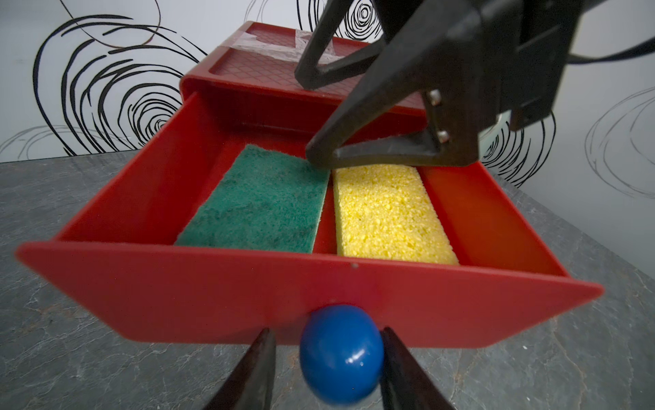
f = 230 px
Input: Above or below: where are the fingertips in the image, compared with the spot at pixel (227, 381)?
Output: Above.
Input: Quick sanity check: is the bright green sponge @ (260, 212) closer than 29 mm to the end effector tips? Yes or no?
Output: No.
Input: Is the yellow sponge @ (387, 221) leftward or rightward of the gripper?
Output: right
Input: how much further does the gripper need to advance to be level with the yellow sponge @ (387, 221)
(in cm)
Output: 6.2
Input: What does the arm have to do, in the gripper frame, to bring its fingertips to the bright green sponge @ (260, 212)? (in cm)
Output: left: 3.8; up: 2.4; forward: 5.7
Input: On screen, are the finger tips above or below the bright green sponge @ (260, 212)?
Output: Below.
